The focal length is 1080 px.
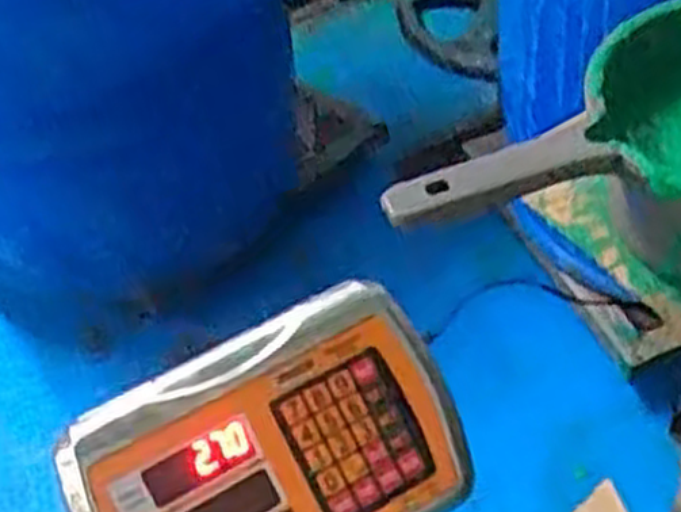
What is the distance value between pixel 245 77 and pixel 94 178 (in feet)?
0.92

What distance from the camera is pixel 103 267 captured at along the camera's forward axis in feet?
5.52

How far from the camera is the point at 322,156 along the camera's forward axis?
1795 millimetres

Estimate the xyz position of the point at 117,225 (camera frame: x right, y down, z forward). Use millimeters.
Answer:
(-339, -46, 1669)

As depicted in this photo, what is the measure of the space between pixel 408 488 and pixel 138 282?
1092 mm

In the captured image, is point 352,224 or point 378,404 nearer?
point 378,404

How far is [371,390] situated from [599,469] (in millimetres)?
744

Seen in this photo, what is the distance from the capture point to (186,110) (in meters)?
1.67

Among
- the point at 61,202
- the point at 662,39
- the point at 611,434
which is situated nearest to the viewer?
the point at 662,39

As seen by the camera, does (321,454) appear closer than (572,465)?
Yes

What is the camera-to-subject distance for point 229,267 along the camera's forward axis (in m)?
1.77

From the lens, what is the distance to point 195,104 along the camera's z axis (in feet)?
5.55

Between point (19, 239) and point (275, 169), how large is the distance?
41.9 cm

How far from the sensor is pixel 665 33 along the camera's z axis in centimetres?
65.2

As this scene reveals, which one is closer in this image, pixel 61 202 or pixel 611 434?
pixel 611 434

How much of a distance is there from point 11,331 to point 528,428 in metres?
0.81

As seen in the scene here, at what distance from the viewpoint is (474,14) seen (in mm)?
1927

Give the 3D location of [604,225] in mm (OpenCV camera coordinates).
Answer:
(164, -19, 662)

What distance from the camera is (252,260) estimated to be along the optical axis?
179.9 cm

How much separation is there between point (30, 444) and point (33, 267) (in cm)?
26.7

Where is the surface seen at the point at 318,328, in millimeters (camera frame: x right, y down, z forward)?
(-14, 47, 699)

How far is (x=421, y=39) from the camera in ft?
6.32

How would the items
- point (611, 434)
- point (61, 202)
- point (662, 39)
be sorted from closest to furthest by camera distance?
point (662, 39)
point (611, 434)
point (61, 202)
